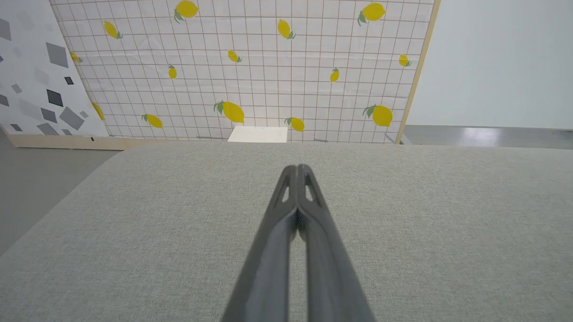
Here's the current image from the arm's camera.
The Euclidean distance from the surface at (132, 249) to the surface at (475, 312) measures 13.0 inches.
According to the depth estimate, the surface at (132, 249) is 9.6 inches from the camera.
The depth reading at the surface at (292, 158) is 15.0 inches.
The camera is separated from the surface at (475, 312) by 7.4 inches.
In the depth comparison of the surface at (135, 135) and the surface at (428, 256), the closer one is the surface at (428, 256).
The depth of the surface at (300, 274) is 8.6 inches.
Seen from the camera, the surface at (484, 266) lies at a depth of 8.6 inches.
